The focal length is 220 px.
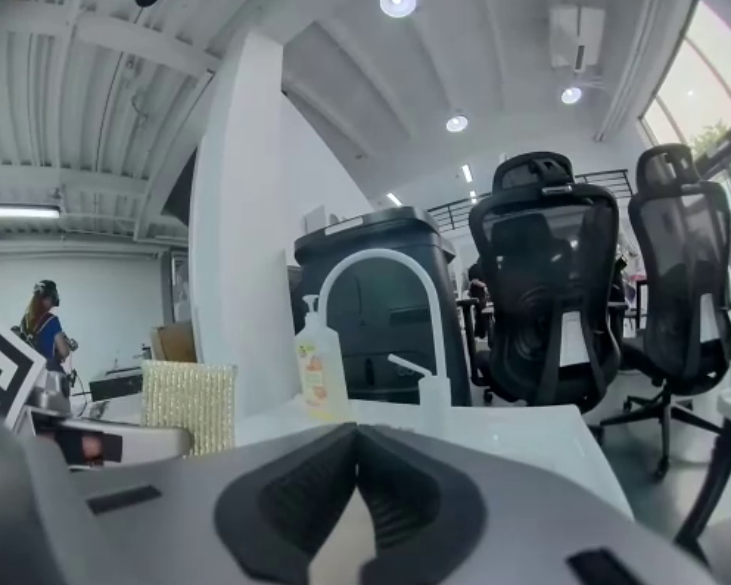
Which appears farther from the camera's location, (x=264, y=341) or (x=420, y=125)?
(x=420, y=125)

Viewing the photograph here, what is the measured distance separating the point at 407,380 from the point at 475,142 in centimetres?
615.5

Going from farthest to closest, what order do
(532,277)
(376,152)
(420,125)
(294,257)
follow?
1. (376,152)
2. (420,125)
3. (294,257)
4. (532,277)

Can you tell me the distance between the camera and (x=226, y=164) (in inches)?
23.03

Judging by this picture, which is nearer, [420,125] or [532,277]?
[532,277]

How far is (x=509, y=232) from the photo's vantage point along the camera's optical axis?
60.8cm

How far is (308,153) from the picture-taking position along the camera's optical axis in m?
2.326

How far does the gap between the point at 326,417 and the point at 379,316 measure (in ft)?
1.087

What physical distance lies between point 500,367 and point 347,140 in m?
5.993

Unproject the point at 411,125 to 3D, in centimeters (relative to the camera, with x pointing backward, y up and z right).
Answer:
(-466.9, 396.7, 108.9)

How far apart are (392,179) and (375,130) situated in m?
1.313

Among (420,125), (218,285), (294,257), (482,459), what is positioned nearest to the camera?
(482,459)

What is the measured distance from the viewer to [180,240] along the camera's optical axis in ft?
8.660

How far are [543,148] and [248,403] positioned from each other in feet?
23.084

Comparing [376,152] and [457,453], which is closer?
[457,453]

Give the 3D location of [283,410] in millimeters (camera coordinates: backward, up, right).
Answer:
(-544, -325, -229)

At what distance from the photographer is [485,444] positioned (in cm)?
29.6

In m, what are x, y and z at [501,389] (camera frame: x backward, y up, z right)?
(-0.619, -0.309, 0.451)

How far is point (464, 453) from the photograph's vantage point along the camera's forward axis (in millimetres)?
66

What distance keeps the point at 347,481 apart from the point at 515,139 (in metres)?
6.703

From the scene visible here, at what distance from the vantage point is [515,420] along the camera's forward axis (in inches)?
12.49

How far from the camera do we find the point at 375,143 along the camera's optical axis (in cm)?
515.8

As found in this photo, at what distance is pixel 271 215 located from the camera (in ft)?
2.355
